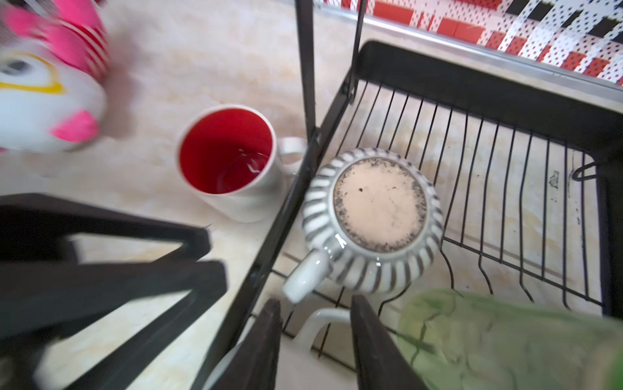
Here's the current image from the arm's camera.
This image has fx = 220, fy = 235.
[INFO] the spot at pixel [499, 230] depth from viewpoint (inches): 8.5
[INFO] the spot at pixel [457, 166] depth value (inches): 9.5
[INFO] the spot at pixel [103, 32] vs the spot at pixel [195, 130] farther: spot at pixel [103, 32]
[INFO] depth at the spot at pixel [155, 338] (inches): 3.4
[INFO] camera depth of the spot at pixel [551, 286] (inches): 7.7
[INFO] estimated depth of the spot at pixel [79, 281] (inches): 2.6
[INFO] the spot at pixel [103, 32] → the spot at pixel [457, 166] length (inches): 18.8
